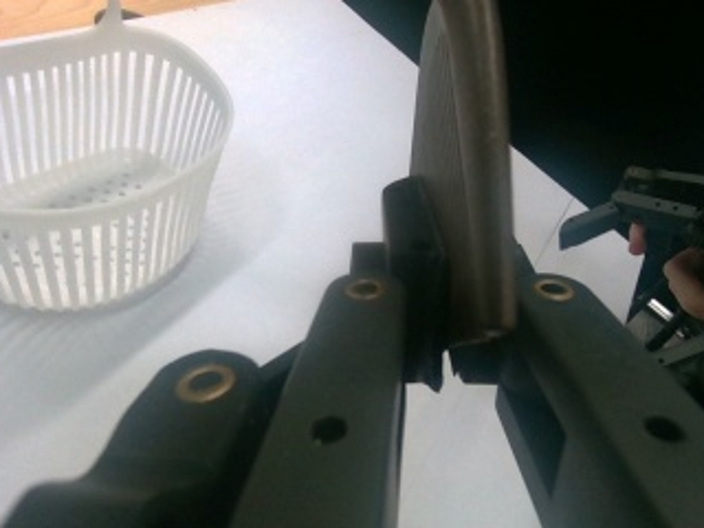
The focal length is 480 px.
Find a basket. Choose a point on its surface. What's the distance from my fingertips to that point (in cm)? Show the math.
Where the fingertips would meet: at (421, 243), depth ~ 10.8 cm
Basket: at (84, 115), depth ~ 25.9 cm
Forward = object depth - fingertip depth = 25.9 - 10.8 = 15.1 cm
Right of the fingertips ~ -17.8 cm
Down from the fingertips ~ -7.7 cm
Total distance = sqrt(forward**2 + right**2 + down**2) = sqrt(15.1**2 + (-17.8)**2 + (-7.7)**2) = 24.6 cm
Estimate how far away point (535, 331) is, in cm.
7.3
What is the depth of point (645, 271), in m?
0.53
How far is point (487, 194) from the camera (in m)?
0.08
